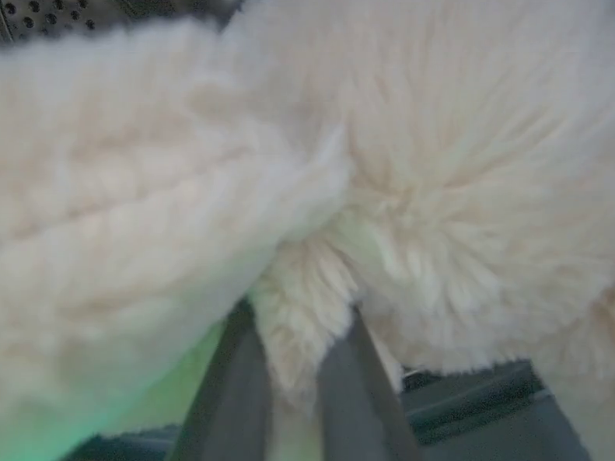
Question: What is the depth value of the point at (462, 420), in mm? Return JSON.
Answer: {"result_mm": 155}

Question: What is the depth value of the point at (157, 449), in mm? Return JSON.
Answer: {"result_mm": 165}

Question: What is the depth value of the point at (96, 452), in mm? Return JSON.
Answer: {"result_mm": 153}

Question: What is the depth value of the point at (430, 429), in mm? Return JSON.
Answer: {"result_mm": 160}

